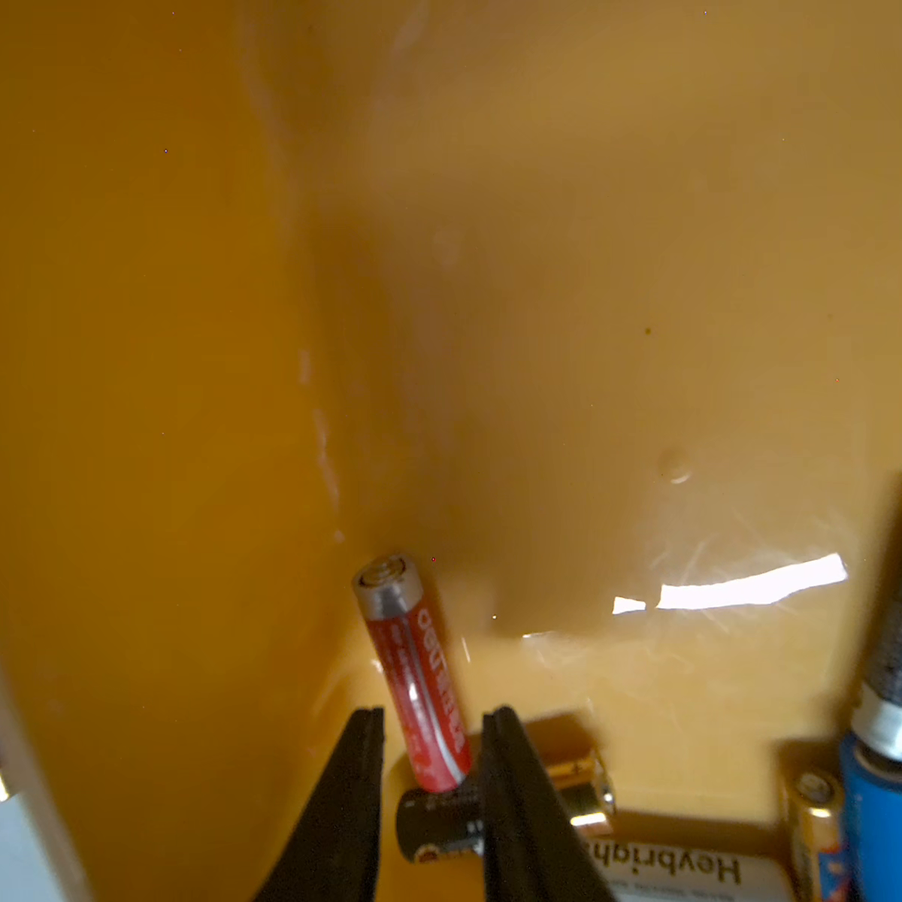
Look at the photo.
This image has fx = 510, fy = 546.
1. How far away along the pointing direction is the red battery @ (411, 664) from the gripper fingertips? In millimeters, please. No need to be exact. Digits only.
12
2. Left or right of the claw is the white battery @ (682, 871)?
right
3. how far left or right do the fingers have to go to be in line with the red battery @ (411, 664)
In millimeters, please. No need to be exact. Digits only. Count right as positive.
-5
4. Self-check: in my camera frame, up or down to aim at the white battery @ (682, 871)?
down
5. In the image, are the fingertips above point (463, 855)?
yes
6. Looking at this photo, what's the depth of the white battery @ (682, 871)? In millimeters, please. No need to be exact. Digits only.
108
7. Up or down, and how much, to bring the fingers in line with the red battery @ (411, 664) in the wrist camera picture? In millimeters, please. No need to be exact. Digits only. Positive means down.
-3
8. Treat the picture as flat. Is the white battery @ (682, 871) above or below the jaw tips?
below
